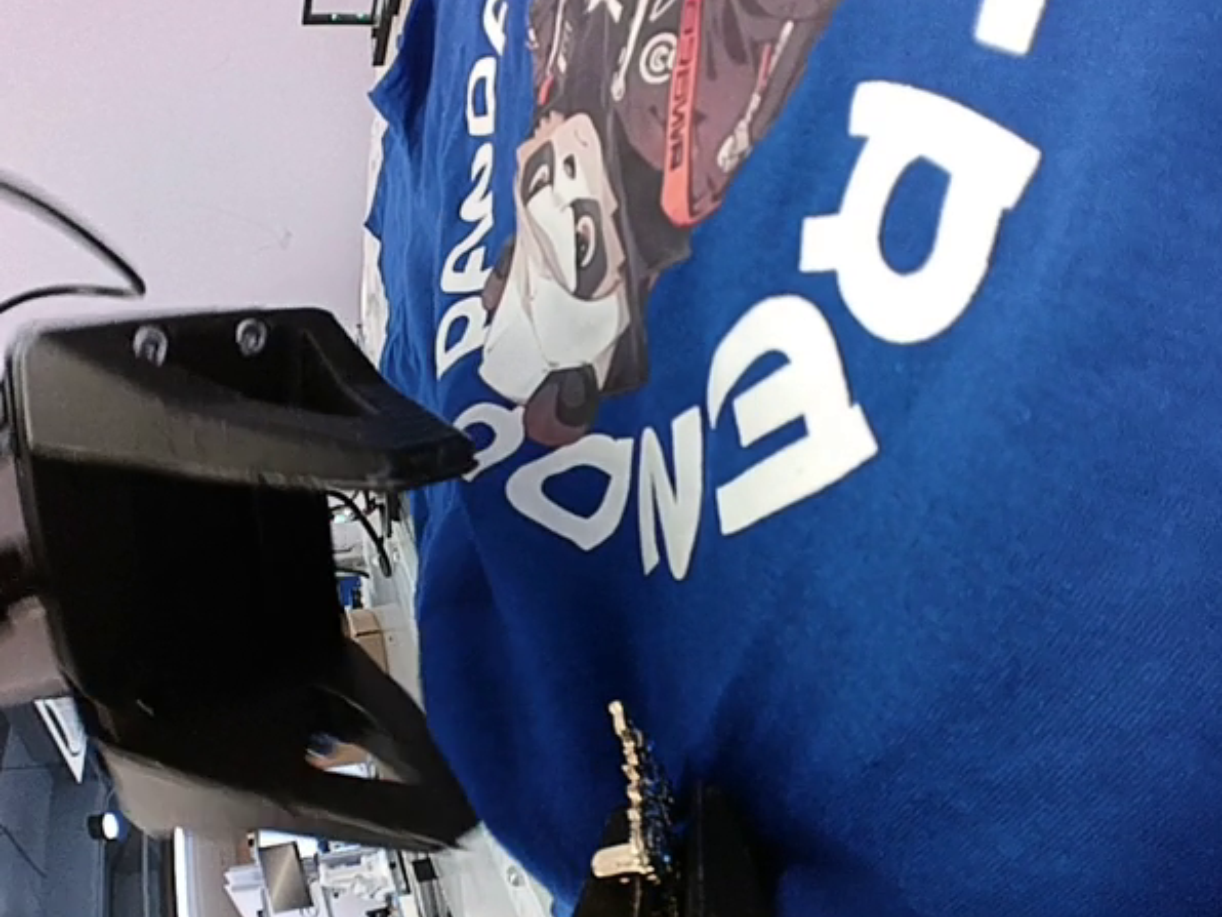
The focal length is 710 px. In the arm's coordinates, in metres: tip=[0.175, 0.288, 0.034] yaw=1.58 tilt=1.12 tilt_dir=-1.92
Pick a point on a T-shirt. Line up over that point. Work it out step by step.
T-shirt: pixel (864, 327)
Spot straight below the gripper: (732, 808)
Error right in the image ≈ 0.015 m
Error up in the image ≈ 0.070 m
Image right, in the arm's axes = (cos(yaw), sin(yaw)) = (cos(1.58), sin(1.58)) = (-0.009, 1.000)
Image up, in the arm's axes = (-sin(yaw), cos(yaw)) = (-1.000, -0.009)
Move = error right × image right + error up × image up = 0.015 × (-0.009, 1.000) + 0.070 × (-1.000, -0.009) = (-0.070, 0.014) m
Target = tip + move = (0.175, 0.288) + (-0.070, 0.014) = (0.105, 0.302) m
Distance to move = √((-0.070)² + 0.014²) = 0.071 m
Lined up before the move (within 0.02 m)? 0.071 ≥ 0.02, so no
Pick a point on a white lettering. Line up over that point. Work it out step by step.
White lettering: pixel (909, 124)
Spot straight below the gripper: (732, 808)
Error right in the image ≈ 0.024 m
Error up in the image ≈ 0.094 m
Image right, in the arm's axes = (cos(yaw), sin(yaw)) = (cos(1.58), sin(1.58)) = (-0.009, 1.000)
Image up, in the arm's axes = (-sin(yaw), cos(yaw)) = (-1.000, -0.009)
Move = error right × image right + error up × image up = 0.024 × (-0.009, 1.000) + 0.094 × (-1.000, -0.009) = (-0.094, 0.023) m
Target = tip + move = (0.175, 0.288) + (-0.094, 0.023) = (0.081, 0.311) m
Distance to move = √((-0.094)² + 0.023²) = 0.097 m
Lined up before the move (within 0.02 m)? 0.097 ≥ 0.02, so no
